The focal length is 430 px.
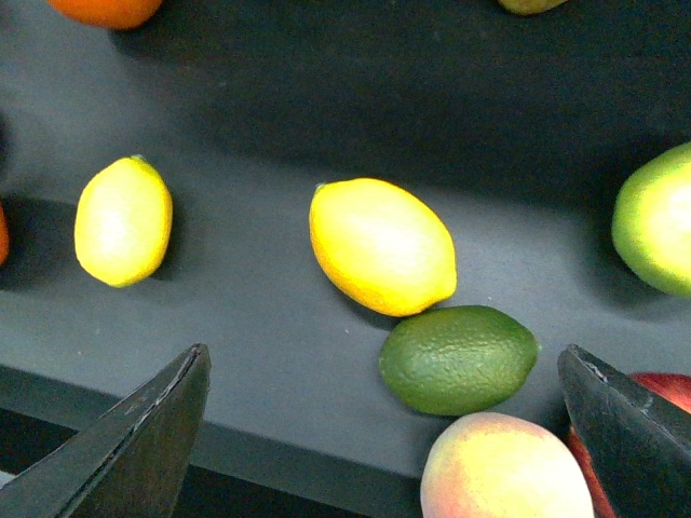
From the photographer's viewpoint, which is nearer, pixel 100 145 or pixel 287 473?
pixel 287 473

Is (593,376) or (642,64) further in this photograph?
(642,64)

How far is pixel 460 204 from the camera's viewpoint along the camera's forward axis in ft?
0.879

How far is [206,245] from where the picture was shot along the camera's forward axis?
0.289 m

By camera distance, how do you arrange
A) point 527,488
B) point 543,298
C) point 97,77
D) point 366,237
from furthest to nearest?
1. point 97,77
2. point 543,298
3. point 366,237
4. point 527,488

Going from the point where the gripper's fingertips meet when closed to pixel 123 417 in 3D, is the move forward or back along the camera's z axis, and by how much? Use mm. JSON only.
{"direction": "back", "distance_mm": 28}

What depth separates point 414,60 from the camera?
292 mm

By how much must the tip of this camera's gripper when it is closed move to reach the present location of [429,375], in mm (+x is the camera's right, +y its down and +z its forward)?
(33, 31, 106)

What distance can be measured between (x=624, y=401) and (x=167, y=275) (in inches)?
10.68

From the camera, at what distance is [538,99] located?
274 millimetres

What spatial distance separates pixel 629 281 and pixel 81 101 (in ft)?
1.301

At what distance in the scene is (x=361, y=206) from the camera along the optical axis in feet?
0.717

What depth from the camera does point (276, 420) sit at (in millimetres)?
261

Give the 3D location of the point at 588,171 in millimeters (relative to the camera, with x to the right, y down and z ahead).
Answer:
(149, -57, 260)

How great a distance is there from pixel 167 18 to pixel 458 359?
326 mm

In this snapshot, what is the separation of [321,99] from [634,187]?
0.196m

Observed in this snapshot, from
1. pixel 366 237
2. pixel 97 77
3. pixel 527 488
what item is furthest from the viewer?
pixel 97 77

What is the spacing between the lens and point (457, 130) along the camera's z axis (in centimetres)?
27.8

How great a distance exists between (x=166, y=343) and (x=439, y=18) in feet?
0.944

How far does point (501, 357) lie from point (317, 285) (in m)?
0.119

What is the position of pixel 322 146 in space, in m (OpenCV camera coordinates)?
(-0.015, -0.080, 0.290)

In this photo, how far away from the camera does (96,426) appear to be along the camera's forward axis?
0.071 meters

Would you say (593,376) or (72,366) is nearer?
(593,376)

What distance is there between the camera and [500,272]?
256 mm

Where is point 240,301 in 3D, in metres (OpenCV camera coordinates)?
(-0.068, 0.024, 0.278)

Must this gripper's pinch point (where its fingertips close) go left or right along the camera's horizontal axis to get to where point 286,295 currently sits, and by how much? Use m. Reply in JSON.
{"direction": "left", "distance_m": 0.045}

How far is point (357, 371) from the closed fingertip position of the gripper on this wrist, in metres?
0.165
